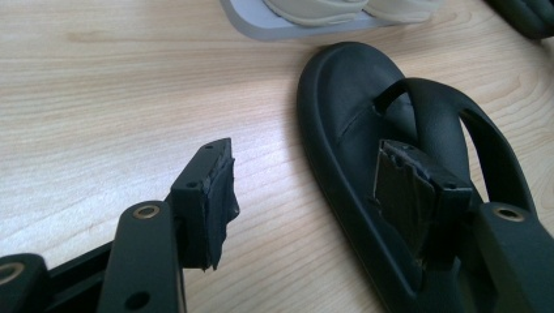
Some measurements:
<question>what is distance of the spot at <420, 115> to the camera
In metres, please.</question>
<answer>0.161</answer>
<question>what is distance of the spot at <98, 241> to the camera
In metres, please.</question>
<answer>0.127</answer>
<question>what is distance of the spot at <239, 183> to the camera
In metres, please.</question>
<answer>0.162</answer>
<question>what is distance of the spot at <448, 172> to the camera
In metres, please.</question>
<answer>0.079</answer>
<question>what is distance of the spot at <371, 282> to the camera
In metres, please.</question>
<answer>0.171</answer>
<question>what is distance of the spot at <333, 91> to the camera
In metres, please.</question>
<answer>0.191</answer>
